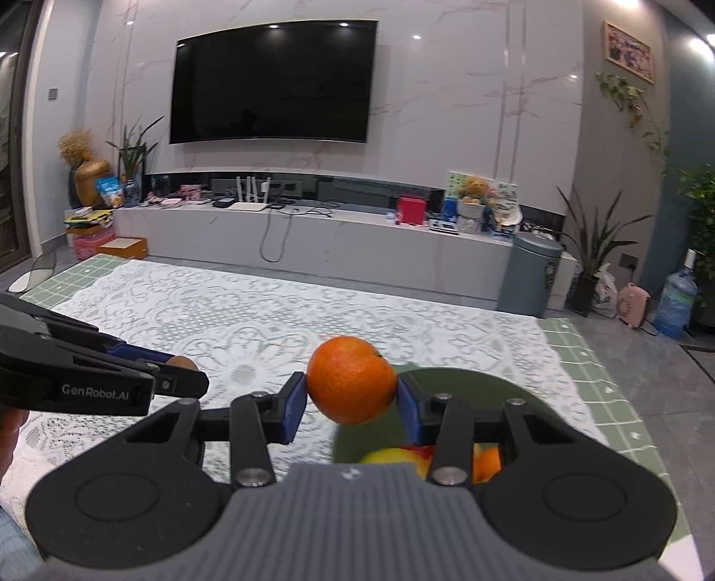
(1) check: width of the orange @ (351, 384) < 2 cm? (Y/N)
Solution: N
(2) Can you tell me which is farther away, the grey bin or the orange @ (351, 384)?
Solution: grey bin
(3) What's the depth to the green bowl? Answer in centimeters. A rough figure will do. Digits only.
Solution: 29
